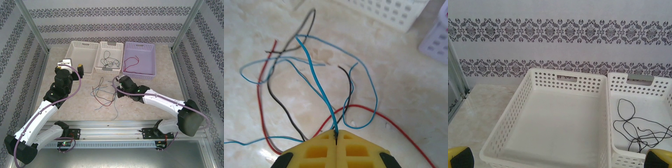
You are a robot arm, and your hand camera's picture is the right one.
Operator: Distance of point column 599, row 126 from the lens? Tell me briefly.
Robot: About 48.7 centimetres.
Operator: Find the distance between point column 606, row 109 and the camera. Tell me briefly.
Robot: Around 43.4 centimetres.
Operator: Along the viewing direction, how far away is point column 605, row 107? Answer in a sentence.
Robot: It's roughly 45.6 centimetres from the lens.
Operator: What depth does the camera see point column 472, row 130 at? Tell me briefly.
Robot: Looks like 47.1 centimetres.
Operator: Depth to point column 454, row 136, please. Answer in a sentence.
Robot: I'd estimate 45.5 centimetres.
